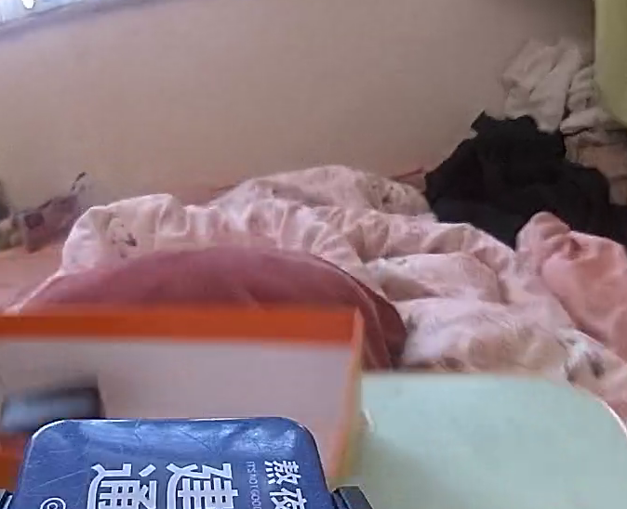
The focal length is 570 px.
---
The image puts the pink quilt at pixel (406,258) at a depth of 0.69 m.
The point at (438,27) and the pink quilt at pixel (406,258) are 0.83 m apart.
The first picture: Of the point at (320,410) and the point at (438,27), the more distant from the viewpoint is the point at (438,27).
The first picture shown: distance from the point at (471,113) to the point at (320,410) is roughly 1.19 m
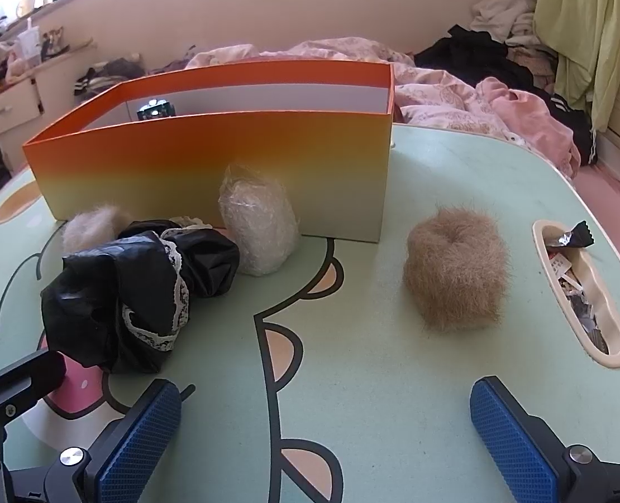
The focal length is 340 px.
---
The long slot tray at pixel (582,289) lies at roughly 0.15 m from the camera.
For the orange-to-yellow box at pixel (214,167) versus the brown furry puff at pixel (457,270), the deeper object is the orange-to-yellow box.
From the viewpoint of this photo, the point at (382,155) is 0.14 m away.
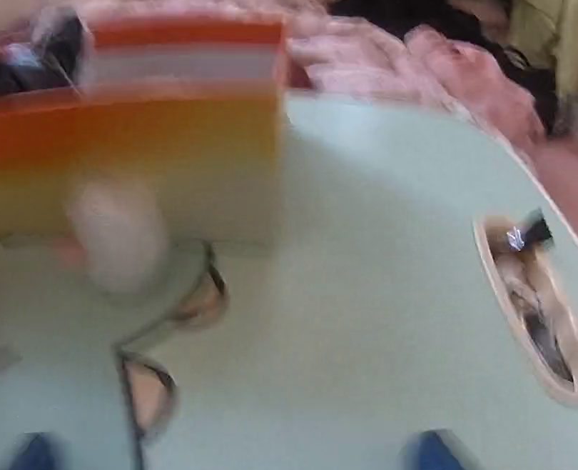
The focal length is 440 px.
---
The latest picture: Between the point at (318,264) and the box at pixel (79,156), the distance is 0.10 m.
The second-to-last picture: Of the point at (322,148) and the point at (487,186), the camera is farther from the point at (487,186).
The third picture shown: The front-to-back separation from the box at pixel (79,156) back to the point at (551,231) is 0.07 m.
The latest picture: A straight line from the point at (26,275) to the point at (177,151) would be 0.08 m long.
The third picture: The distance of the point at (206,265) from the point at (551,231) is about 0.18 m.
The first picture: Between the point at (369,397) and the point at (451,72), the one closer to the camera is the point at (369,397).
